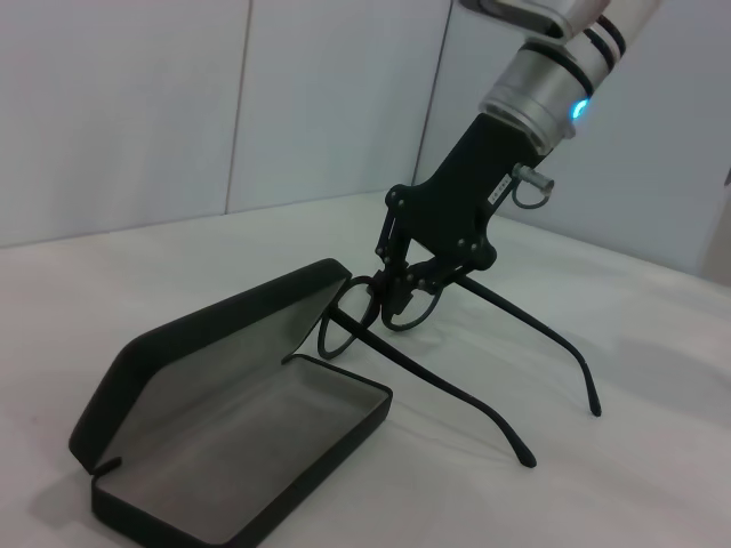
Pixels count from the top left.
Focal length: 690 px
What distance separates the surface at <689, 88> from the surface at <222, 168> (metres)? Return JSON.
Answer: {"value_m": 0.542}
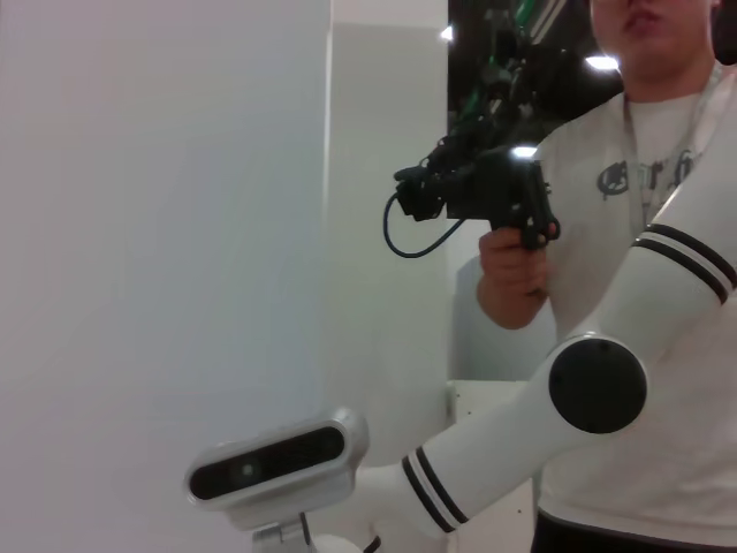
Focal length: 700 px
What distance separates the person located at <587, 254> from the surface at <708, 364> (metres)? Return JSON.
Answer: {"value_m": 0.240}
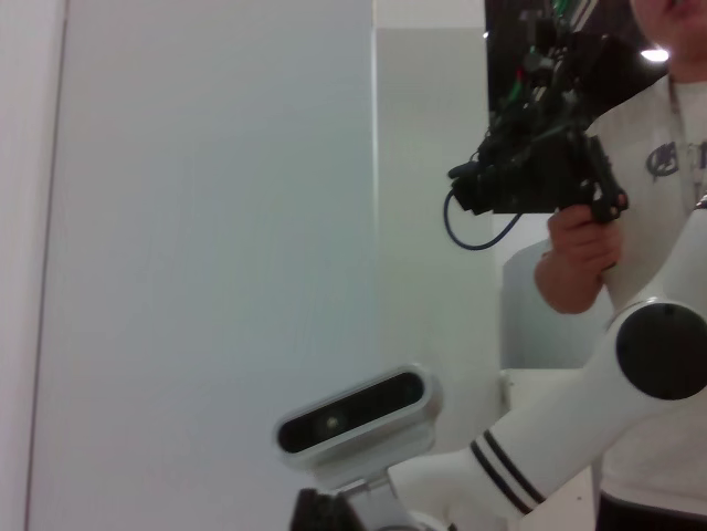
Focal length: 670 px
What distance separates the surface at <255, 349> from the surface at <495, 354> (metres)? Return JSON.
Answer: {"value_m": 1.167}
